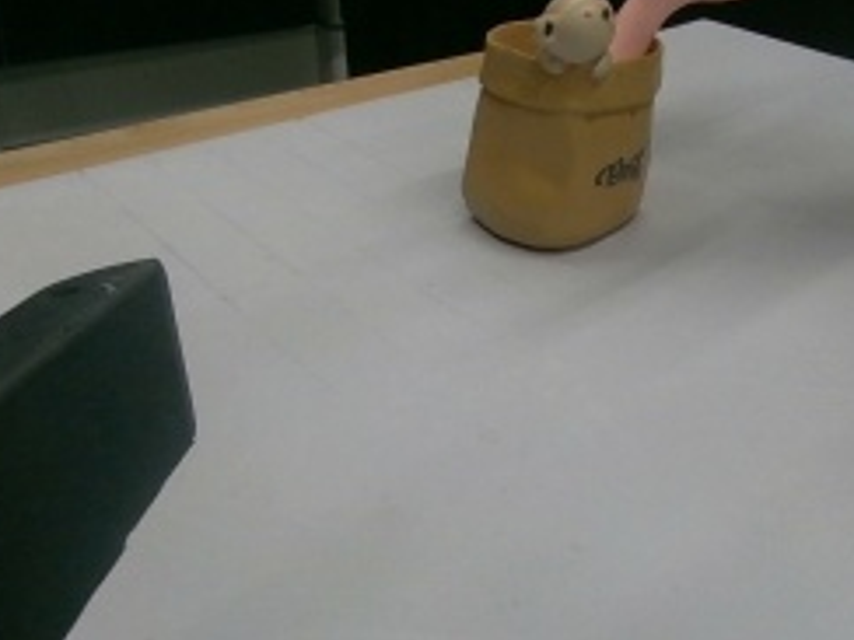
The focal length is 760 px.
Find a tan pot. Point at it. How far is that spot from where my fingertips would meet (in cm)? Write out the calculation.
Where the fingertips would meet: at (556, 303), depth ≈ 10.8 cm
Tan pot: at (561, 134), depth ≈ 29.5 cm
Ahead = object depth - fingertip depth = 29.5 - 10.8 = 18.7 cm
Right of the fingertips ≈ 1.0 cm
Down from the fingertips ≈ -7.4 cm
Straight-line distance = √(ahead² + right² + down²) = √(18.7² + 1.0² + (-7.4)²) = 20.1 cm
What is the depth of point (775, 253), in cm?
33.6
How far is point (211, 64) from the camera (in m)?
1.704
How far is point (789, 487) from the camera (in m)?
0.219
